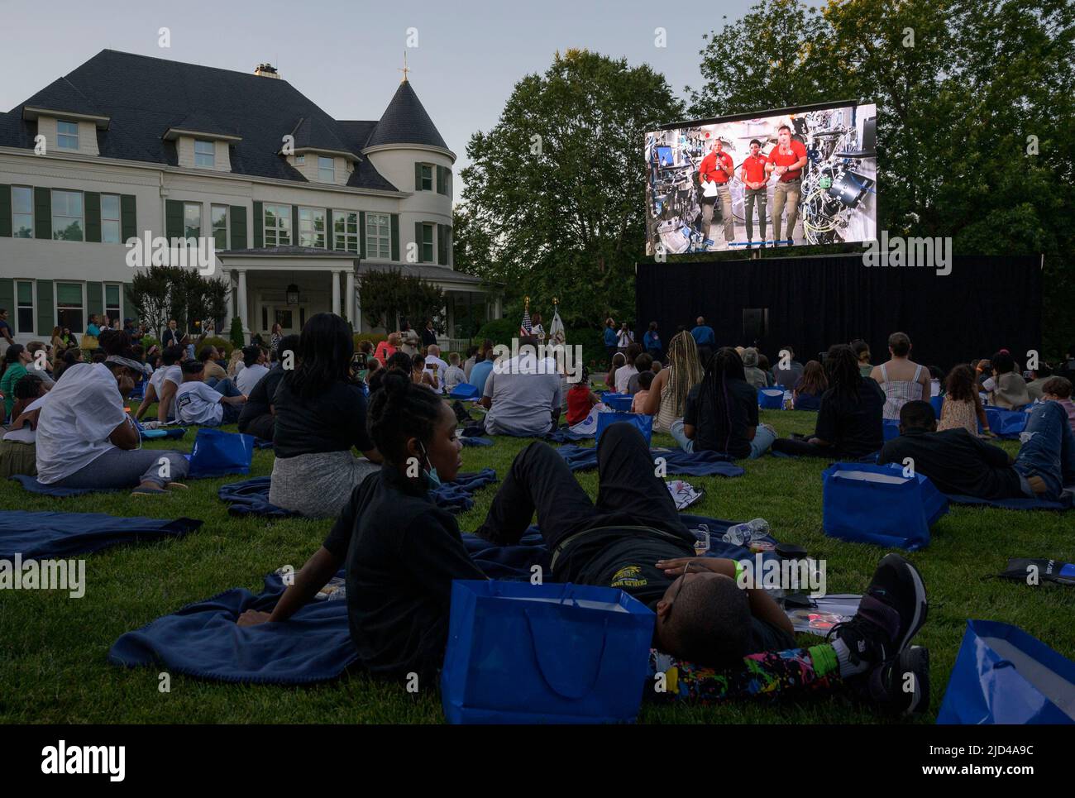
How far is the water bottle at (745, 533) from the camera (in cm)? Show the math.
Edge pixels: (722, 540), (770, 530)
True span ≈ 31.7 cm
Apparent span = sqrt((770 - 722)^2 + (540 - 530)^2) = 49 px
Focal length ≈ 830 px
Distance from the camera = focal length * true span / apparent span = 830 * 31.7 / 49 = 537.0 cm
